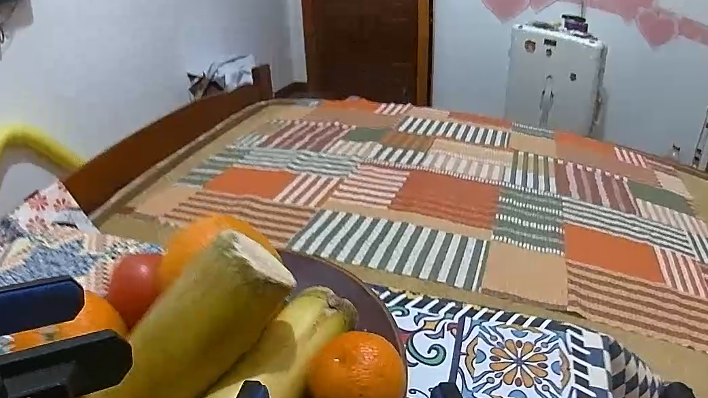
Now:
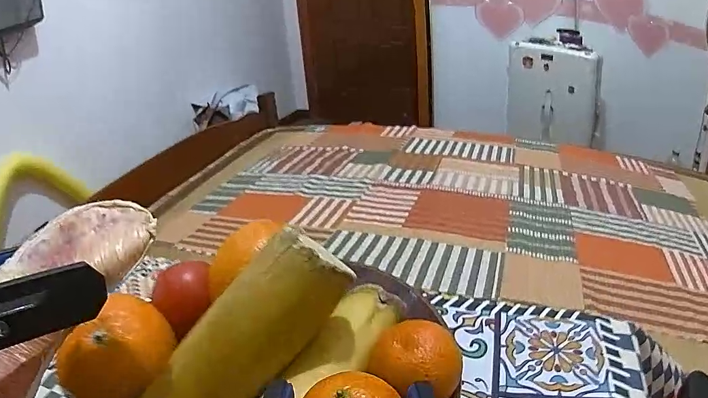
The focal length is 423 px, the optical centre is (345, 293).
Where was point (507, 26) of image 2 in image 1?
[511, 9]
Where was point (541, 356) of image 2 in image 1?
[502, 368]
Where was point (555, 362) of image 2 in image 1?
[516, 376]
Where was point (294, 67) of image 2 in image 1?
[293, 39]
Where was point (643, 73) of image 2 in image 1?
[648, 66]
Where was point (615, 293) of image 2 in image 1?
[601, 290]
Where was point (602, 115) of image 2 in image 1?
[603, 104]
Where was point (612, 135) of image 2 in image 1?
[612, 124]
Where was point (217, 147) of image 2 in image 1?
[208, 119]
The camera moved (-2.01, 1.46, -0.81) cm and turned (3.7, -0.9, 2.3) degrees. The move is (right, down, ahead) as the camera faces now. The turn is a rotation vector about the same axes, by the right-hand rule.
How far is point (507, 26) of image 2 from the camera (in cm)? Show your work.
Match in image 1: (511, 9)
Lens distortion: too large to triangulate
Depth ≈ 153.7 cm
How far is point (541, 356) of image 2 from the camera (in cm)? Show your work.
Match in image 1: (502, 368)
Lens distortion: too large to triangulate
Depth ≈ 21.2 cm
